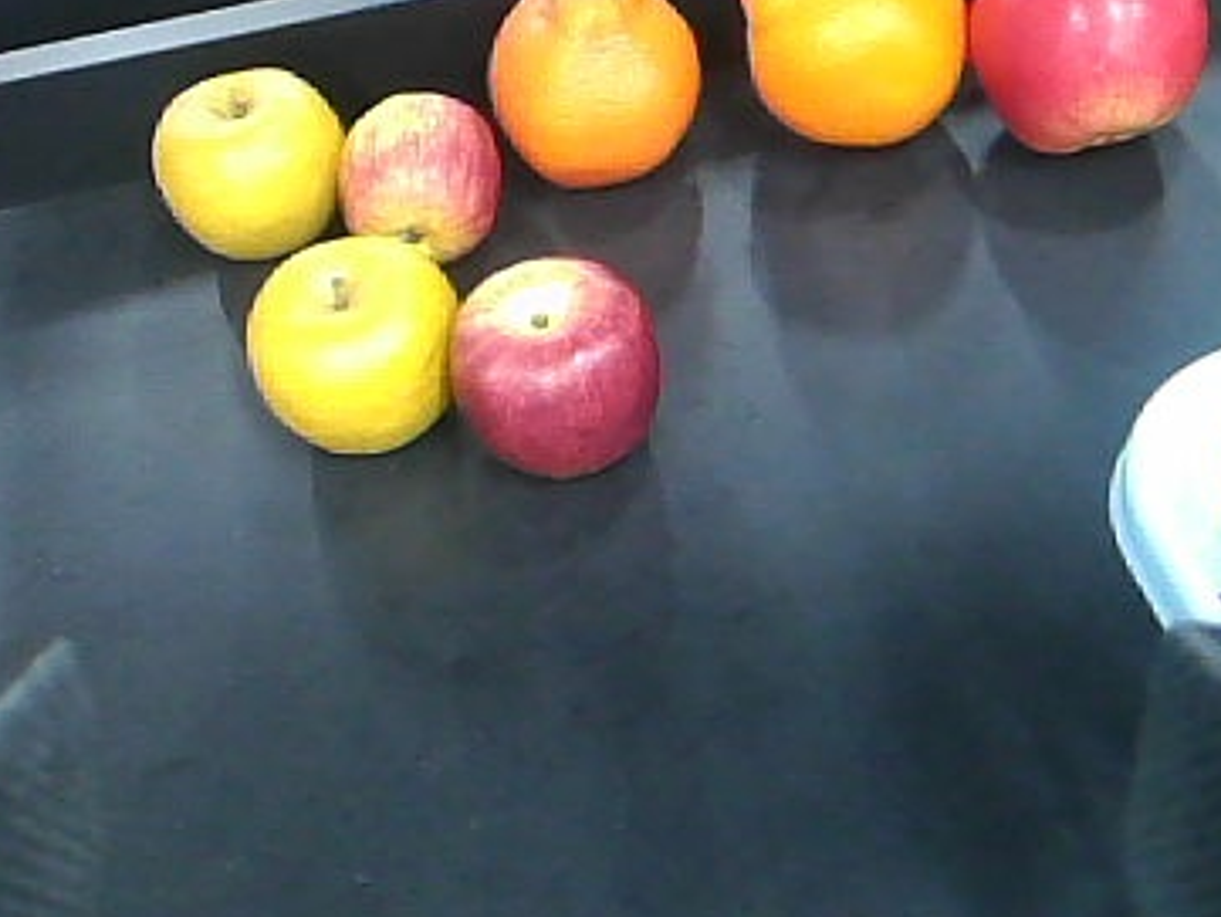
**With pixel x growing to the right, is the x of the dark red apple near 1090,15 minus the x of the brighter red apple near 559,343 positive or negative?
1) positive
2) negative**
1)

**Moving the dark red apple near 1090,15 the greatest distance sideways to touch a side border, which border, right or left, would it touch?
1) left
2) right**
1)

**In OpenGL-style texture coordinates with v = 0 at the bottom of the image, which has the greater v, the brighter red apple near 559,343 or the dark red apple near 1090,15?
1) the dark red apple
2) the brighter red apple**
1)

